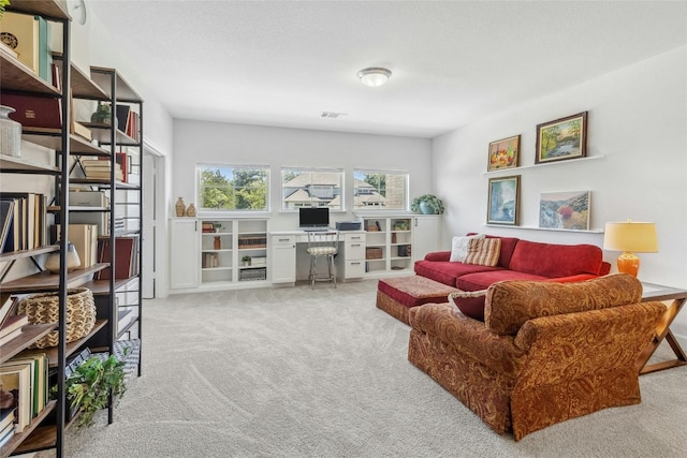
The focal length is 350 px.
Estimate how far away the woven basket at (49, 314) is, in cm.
170.4
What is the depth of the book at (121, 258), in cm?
233.4
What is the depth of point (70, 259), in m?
1.771
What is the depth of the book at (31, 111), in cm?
140.4
